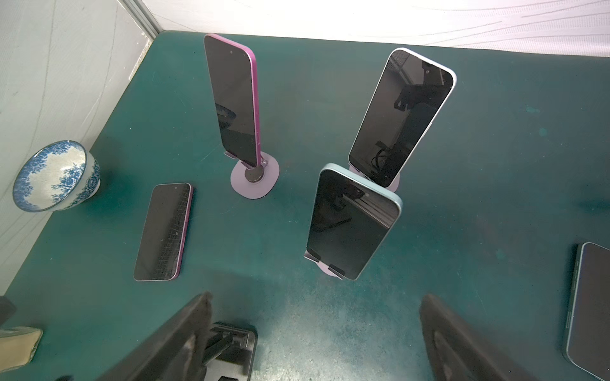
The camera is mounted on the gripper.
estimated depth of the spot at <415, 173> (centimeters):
36
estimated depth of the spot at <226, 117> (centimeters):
29
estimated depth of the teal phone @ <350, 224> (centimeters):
20
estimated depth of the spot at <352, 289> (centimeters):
31
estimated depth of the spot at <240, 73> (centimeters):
23
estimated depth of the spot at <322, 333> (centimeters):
29
